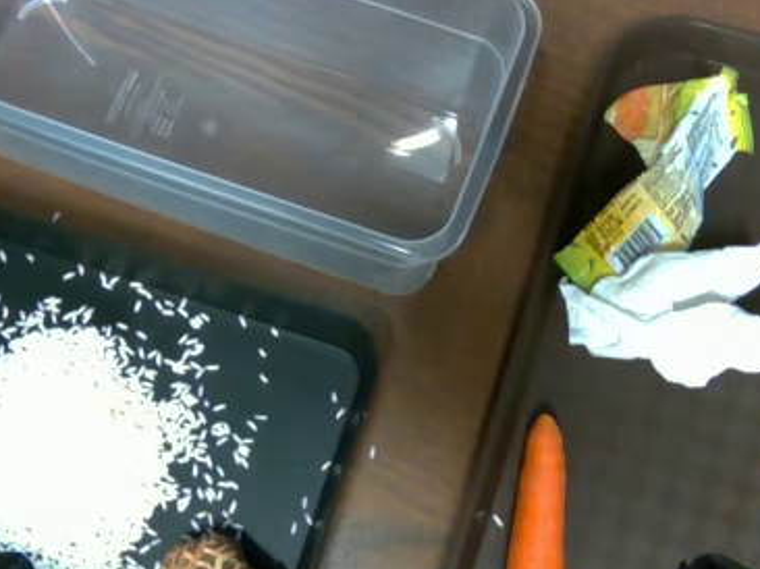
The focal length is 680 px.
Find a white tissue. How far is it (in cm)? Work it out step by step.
Position in the image: (659, 316)
Edges: (691, 252), (720, 369)
Size in the image = √((720 - 691)² + (369 - 252)²) = 121 px
True size ≈ 5.9 cm
Depth = focal length × true size / size in the image = 680 × 5.9 / 121 = 33.2 cm
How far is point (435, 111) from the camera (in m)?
0.379
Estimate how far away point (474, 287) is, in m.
0.365
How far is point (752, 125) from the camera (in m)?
0.377
